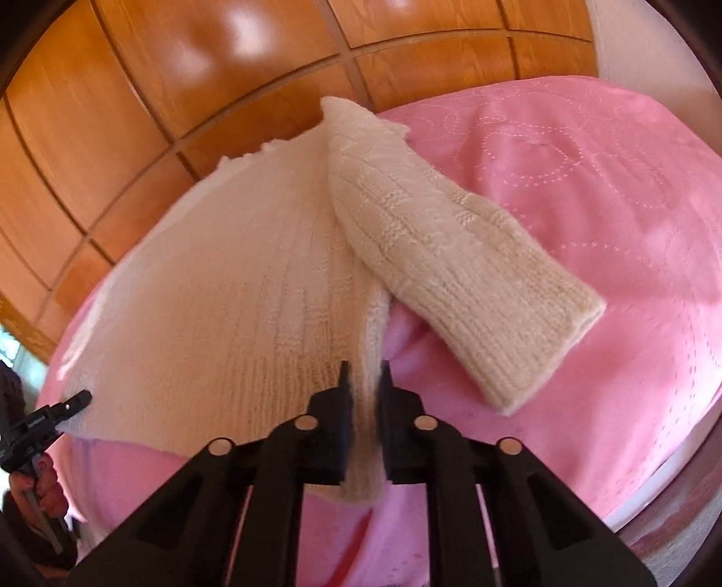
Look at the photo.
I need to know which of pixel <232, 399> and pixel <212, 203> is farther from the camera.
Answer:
Pixel <212, 203>.
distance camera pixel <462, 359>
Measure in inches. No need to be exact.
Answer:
4 in.
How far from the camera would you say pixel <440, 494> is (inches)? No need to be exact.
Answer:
2 in.
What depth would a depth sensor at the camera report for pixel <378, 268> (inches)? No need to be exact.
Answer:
6 in.
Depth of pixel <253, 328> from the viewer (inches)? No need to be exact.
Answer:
7 in.
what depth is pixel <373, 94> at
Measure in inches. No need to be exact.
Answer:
18 in.
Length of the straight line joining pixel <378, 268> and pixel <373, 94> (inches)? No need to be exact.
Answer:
20 in.
